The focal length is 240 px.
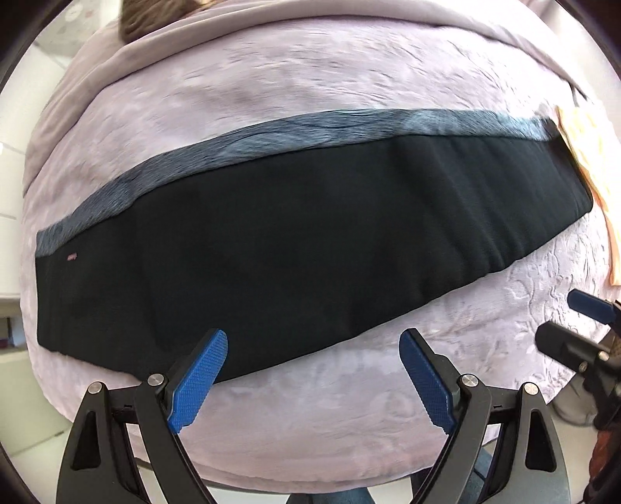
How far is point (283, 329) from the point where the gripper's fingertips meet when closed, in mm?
45

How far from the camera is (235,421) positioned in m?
0.17

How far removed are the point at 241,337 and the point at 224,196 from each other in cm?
11.2

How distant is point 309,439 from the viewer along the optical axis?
169 mm

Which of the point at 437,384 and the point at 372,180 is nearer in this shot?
the point at 437,384

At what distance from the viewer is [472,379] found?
64 mm

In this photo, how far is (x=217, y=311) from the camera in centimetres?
17.1

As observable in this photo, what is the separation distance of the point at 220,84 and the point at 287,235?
0.676 ft

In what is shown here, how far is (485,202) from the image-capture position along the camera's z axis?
18.6cm

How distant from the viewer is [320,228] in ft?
0.60

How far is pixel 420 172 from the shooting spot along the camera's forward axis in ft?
0.61

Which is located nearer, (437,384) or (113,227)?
(437,384)

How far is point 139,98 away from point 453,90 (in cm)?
42.0

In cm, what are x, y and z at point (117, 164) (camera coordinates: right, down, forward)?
(-23.2, -11.8, 20.0)

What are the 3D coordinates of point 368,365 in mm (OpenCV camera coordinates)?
(46, 80, 170)

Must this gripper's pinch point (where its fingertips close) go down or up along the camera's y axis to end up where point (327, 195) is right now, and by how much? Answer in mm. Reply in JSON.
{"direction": "up", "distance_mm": 88}

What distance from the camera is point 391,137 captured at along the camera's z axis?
193 mm

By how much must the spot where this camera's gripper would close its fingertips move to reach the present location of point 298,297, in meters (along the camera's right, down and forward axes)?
(-0.008, -0.009, 0.040)

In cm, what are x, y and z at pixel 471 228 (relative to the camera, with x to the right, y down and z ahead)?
(14.9, -3.1, 18.2)

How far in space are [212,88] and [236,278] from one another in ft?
0.74

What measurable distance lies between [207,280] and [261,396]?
10.7 cm

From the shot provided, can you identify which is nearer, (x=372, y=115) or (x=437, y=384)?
(x=437, y=384)

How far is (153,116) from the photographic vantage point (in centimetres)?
20.5

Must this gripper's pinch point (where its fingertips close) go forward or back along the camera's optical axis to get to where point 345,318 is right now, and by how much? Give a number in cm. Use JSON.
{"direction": "forward", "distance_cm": 3.9}

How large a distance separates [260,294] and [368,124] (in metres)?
0.18
